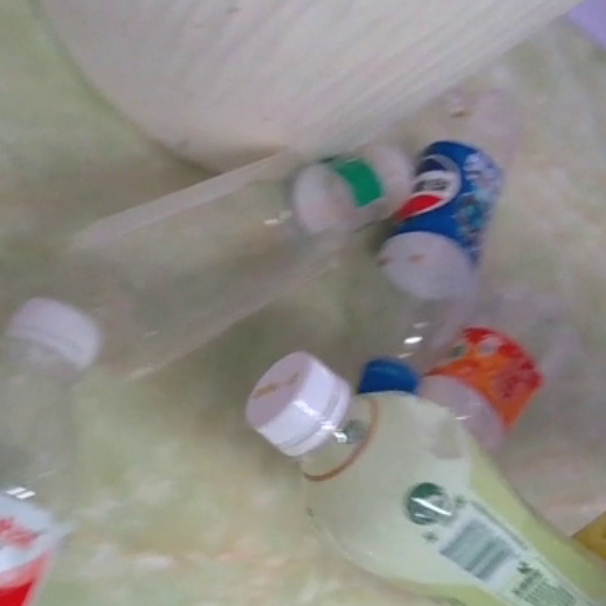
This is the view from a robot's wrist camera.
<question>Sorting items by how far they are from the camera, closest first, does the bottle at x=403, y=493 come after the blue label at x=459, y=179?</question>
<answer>no</answer>
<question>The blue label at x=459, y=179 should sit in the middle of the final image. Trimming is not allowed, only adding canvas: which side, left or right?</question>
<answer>right</answer>
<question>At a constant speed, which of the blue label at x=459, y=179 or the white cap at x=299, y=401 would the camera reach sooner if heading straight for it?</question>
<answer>the white cap</answer>
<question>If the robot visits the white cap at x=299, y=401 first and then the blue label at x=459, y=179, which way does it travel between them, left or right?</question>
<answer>right</answer>
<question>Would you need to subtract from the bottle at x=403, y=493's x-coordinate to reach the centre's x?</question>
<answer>yes</answer>
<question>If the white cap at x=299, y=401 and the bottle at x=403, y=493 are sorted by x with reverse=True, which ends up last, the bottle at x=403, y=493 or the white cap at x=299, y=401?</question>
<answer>the white cap</answer>
